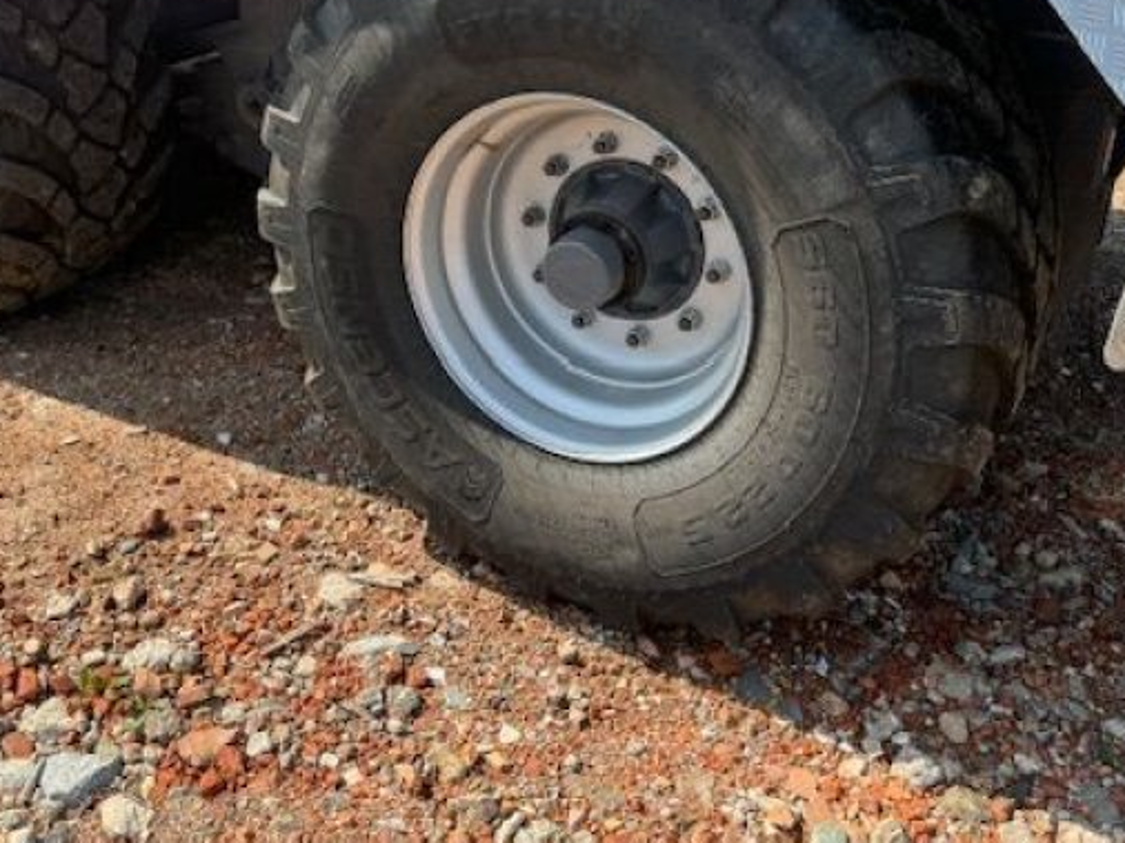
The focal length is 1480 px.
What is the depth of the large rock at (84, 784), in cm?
244.3
